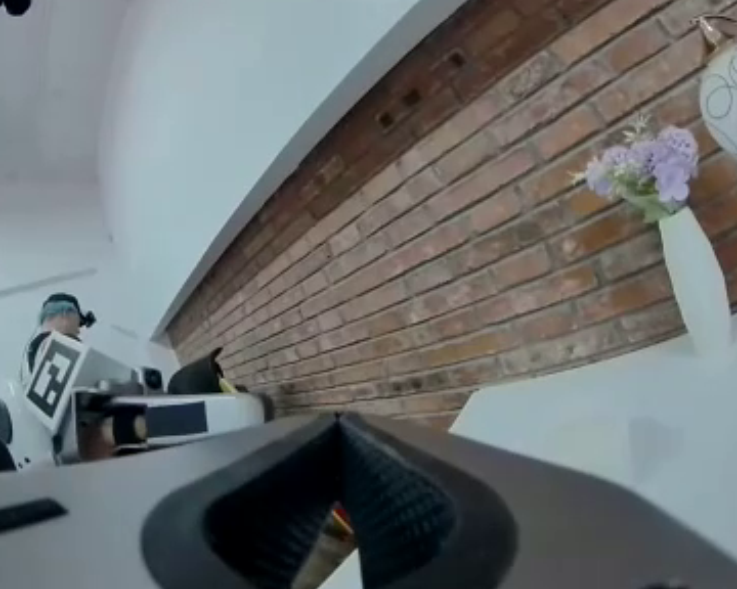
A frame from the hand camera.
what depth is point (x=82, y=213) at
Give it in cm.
Approximately 198.1 cm
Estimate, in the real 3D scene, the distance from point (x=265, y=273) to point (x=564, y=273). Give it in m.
Approximately 0.909 m
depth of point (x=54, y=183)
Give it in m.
Approximately 1.833 m
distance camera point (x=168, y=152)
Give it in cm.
Approximately 100.7 cm
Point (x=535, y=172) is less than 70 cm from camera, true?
Yes
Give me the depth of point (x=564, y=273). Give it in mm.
Approximately 513 mm
